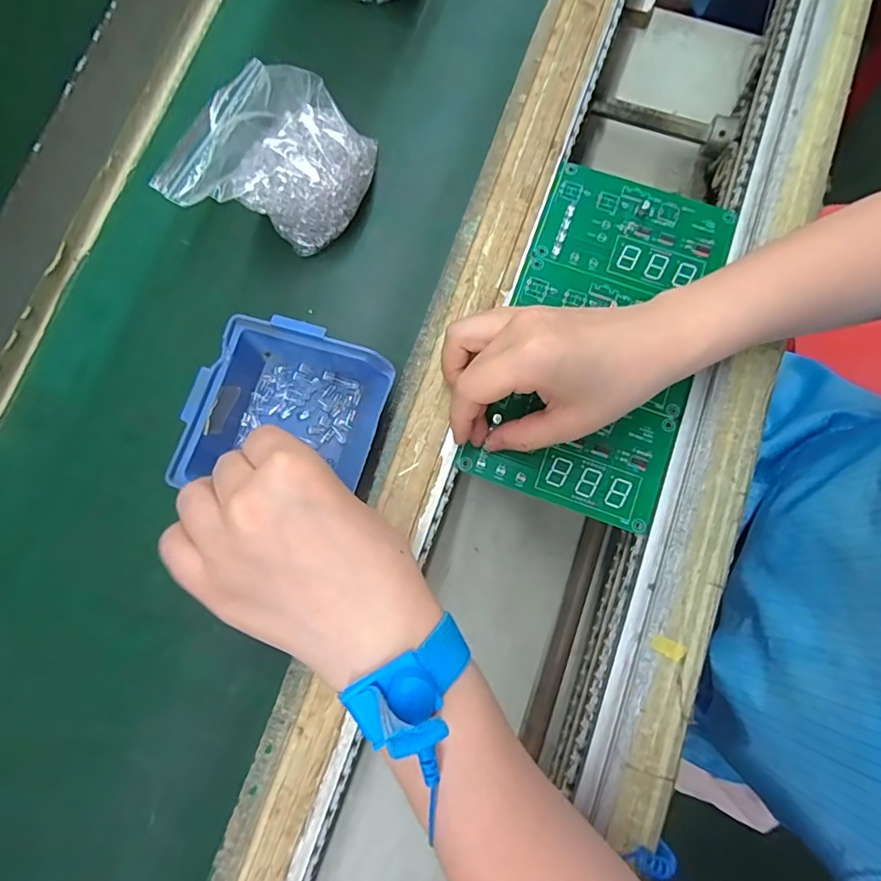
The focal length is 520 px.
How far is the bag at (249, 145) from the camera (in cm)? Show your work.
Endpoints: (288, 64), (184, 207)
Physical size ≈ 11.0 cm
Apparent size = √((288 - 184)² + (207 - 64)²) = 177 px
Distance = focal length × physical size / apparent size = 520 × 11.0 / 177 = 32.3 cm
